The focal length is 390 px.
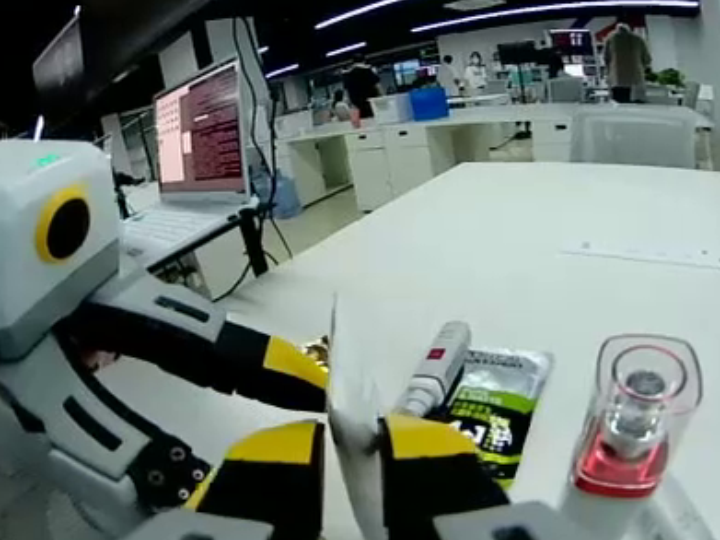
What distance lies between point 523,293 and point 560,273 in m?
0.069

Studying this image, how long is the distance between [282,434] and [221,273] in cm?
220.8

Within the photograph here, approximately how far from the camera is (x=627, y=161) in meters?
0.936

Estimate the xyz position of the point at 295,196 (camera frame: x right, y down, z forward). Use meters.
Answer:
(-0.623, -0.710, 3.665)

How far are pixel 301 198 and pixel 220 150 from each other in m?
3.303

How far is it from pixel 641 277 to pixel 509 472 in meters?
0.329

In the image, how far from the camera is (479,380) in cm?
32.8

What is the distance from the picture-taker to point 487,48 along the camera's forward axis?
4483 mm

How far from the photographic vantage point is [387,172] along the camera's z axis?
9.675 ft

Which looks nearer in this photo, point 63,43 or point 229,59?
point 229,59

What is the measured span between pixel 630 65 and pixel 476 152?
1.797 metres

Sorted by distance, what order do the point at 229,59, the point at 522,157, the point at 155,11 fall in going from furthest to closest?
the point at 522,157 → the point at 229,59 → the point at 155,11

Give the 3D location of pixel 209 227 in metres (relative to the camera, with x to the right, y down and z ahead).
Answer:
(-0.220, -0.060, 0.532)

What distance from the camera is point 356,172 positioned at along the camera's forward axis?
317.0 centimetres

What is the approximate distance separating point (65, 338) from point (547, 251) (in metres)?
0.562

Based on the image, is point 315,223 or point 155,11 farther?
point 315,223

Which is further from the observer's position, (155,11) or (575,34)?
(575,34)

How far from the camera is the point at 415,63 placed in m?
4.693

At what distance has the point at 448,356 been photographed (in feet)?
1.074

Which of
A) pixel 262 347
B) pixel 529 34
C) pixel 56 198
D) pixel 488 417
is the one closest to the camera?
pixel 56 198

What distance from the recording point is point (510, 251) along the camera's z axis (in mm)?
551

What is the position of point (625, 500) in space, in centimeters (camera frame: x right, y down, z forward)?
(9.5, 8.5, 9.7)

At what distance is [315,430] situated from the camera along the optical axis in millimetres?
101
